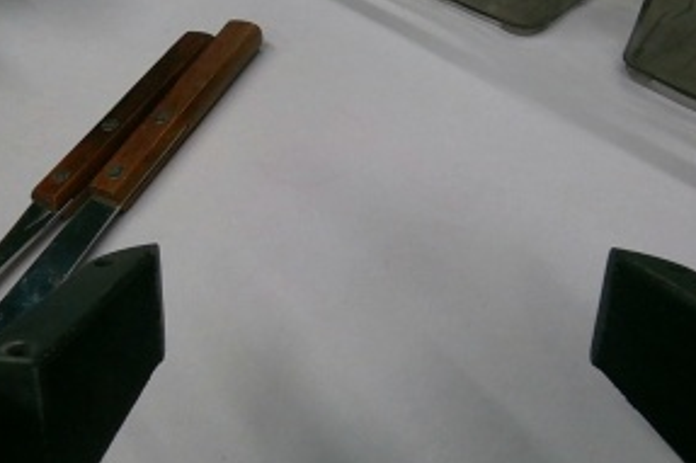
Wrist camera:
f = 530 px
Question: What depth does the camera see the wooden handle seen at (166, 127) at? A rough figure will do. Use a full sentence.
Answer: The depth of the wooden handle seen at (166, 127) is 18 centimeters.

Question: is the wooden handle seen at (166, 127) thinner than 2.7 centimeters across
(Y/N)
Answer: Y

